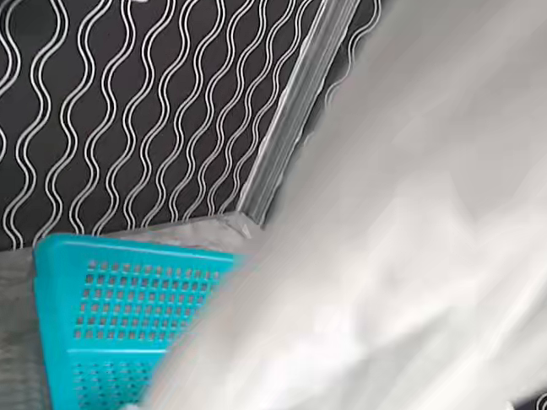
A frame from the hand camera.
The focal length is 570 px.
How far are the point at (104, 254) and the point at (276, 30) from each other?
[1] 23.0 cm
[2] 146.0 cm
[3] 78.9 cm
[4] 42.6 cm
[4]
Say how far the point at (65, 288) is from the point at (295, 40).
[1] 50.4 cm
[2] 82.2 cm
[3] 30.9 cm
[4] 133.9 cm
[1]
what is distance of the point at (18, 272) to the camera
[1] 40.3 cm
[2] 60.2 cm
[2]
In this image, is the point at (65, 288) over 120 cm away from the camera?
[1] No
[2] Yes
[1]
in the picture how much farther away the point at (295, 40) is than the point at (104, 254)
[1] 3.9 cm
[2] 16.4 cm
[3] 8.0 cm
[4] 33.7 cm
[4]
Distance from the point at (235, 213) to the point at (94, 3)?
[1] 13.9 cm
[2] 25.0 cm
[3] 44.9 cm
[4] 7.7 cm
[3]
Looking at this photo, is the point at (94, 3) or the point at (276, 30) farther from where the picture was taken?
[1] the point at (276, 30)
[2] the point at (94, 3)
[1]
